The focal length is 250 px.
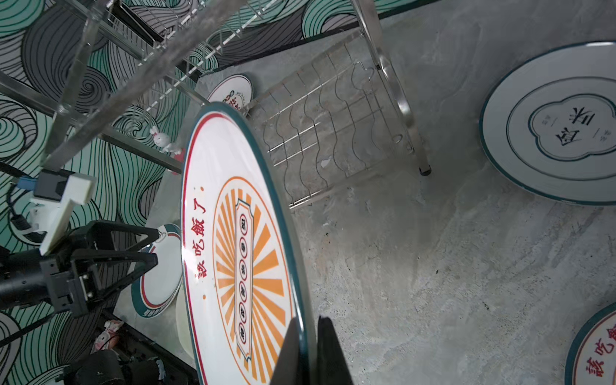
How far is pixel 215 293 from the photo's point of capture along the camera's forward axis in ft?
0.653

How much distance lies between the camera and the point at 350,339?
14.09 inches

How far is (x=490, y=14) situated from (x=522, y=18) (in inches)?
1.87

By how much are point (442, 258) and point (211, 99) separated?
693 millimetres

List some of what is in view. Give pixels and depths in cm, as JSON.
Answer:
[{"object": "dish rack", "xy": [328, 123], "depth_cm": 49.9}, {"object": "cloud plate", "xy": [574, 123], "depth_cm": 30.2}, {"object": "orange sunburst plate", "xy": [237, 239], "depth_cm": 16.7}]

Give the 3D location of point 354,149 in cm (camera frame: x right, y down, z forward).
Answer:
(8.4, -7.2, 45.1)

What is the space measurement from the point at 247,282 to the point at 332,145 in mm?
358

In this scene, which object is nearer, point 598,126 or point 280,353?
point 280,353

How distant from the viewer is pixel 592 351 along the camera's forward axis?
0.239 m

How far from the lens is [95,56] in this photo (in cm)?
65.6

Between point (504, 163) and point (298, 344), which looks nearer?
point (298, 344)

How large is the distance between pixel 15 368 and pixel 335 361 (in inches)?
34.73

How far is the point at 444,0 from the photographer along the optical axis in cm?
45.7

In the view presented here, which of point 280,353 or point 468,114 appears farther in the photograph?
point 468,114

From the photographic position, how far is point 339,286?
1.275ft

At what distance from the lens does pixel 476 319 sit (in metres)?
0.297

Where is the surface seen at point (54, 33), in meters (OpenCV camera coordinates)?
(-0.601, -0.352, 0.590)

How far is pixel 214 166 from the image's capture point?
17.3cm
